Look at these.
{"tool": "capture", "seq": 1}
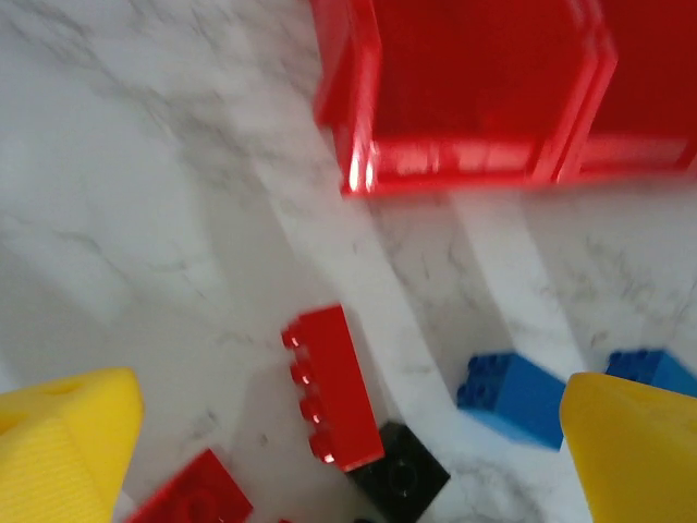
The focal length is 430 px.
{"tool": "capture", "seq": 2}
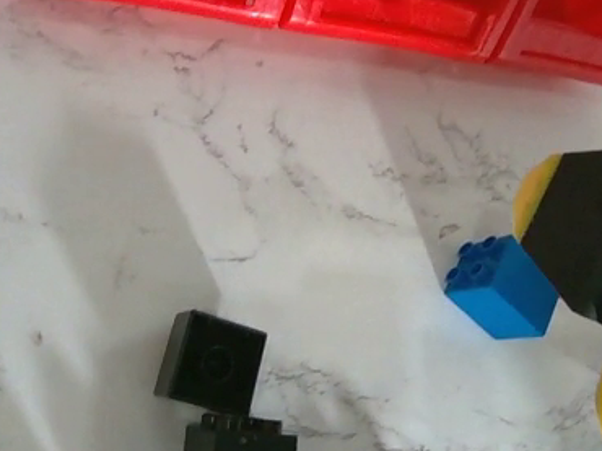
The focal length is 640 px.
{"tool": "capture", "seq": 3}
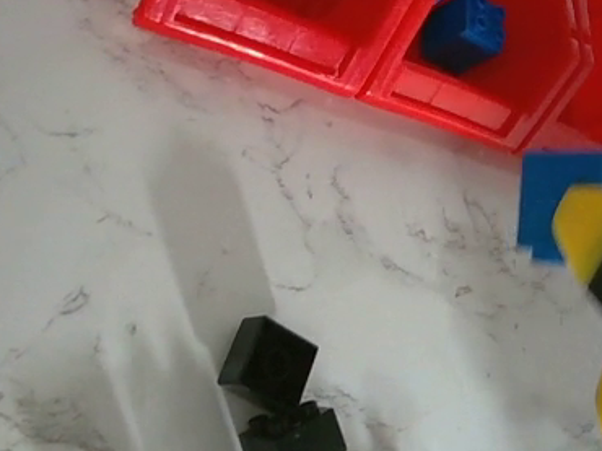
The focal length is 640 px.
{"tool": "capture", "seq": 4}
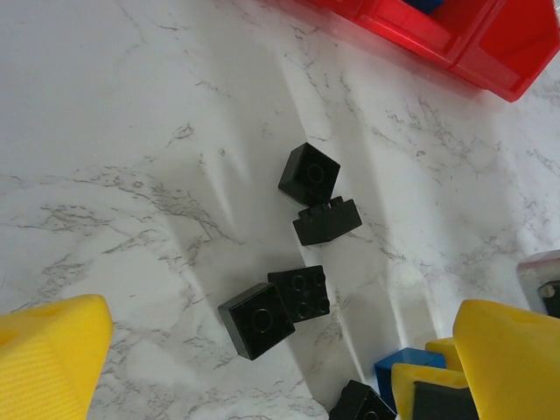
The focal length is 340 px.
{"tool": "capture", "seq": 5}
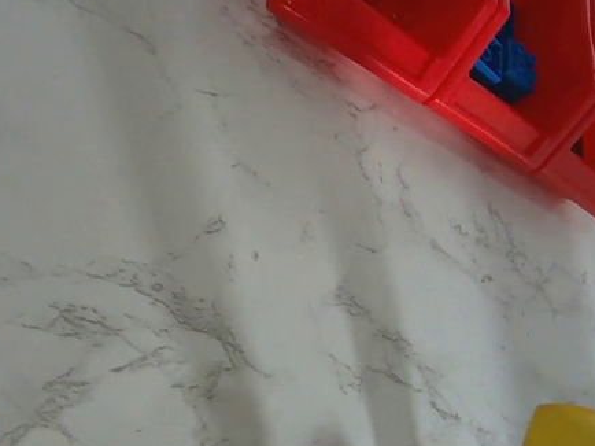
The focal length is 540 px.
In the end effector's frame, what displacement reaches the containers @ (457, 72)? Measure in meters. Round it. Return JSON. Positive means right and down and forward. {"right_m": 0.12, "down_m": -0.01, "forward_m": 0.28}
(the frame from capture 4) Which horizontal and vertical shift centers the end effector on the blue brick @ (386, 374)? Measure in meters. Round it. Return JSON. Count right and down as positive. {"right_m": 0.07, "down_m": 0.15}
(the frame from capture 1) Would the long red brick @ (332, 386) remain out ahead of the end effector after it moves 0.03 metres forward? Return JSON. {"estimate": true}
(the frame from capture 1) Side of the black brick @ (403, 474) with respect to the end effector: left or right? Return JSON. {"estimate": "right"}
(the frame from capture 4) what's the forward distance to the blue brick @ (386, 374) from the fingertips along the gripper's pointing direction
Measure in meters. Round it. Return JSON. {"estimate_m": 0.08}
